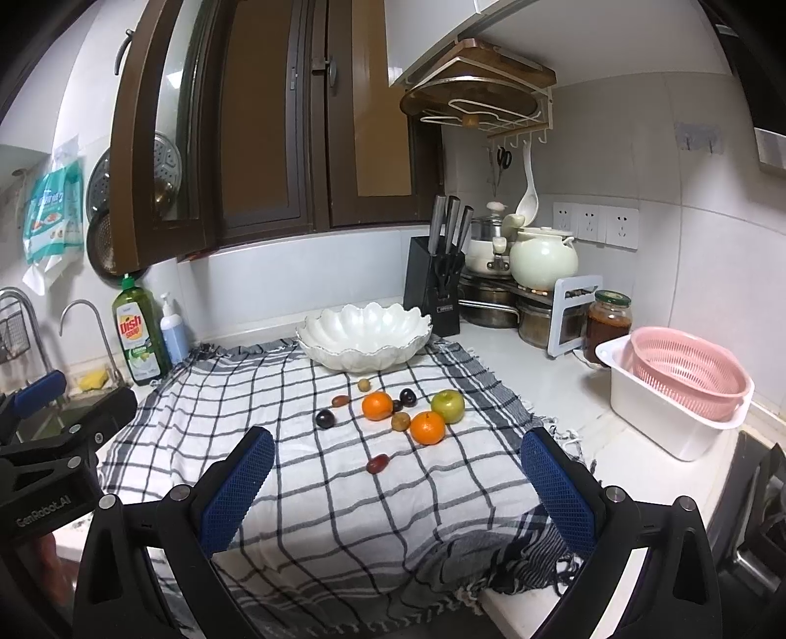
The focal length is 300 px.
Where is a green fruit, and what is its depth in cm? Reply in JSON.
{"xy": [448, 402], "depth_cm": 40.3}
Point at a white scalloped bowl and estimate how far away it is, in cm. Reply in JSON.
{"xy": [369, 338], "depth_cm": 71.0}
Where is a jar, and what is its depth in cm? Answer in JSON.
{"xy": [609, 318], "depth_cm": 48.8}
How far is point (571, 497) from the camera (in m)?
0.070
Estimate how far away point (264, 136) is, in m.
0.670
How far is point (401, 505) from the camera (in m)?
0.291
